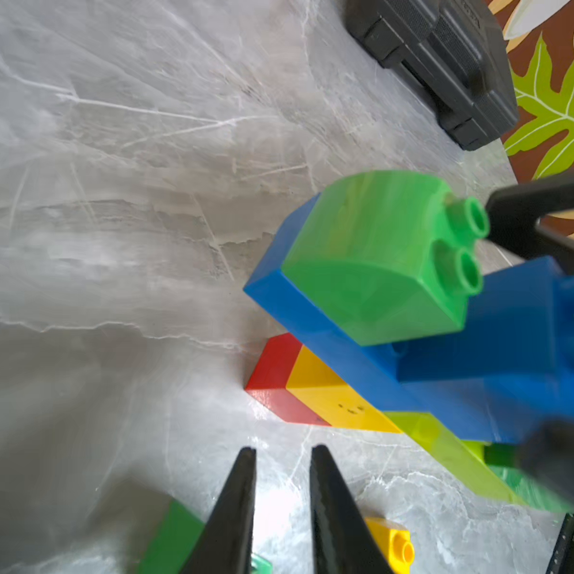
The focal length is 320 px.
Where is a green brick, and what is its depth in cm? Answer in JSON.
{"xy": [381, 261], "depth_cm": 6.4}
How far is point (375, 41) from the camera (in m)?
0.325
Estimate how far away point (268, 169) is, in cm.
21.8
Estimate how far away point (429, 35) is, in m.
0.323
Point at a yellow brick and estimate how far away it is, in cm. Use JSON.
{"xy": [314, 383], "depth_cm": 13.2}
